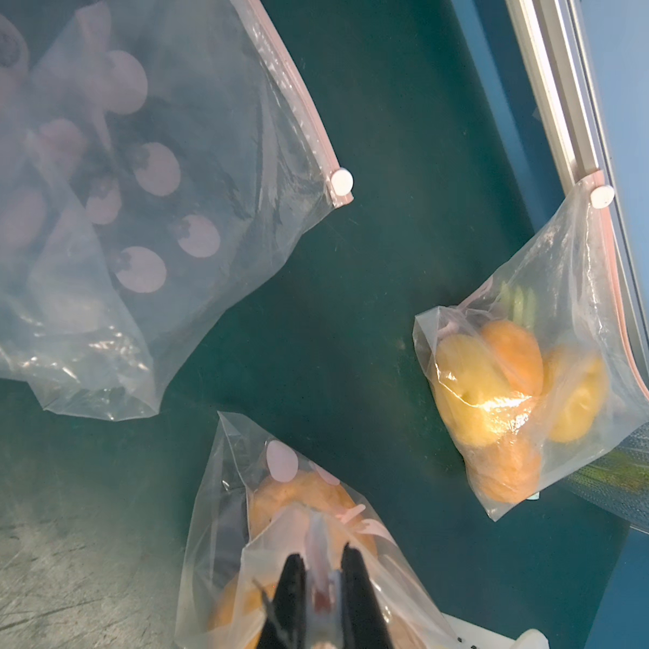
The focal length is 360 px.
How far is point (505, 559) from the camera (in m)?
0.43
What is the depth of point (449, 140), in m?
0.30
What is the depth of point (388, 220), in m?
0.28
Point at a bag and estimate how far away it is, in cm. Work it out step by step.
Position in the image: (541, 395)
Opposite edges: (499, 267), (606, 451)
Apparent span = sqrt((606 - 499)**2 + (451 - 267)**2) = 213 px
True span ~ 18.3 cm
Distance = focal length * true span / apparent span = 360 * 18.3 / 213 = 30.9 cm
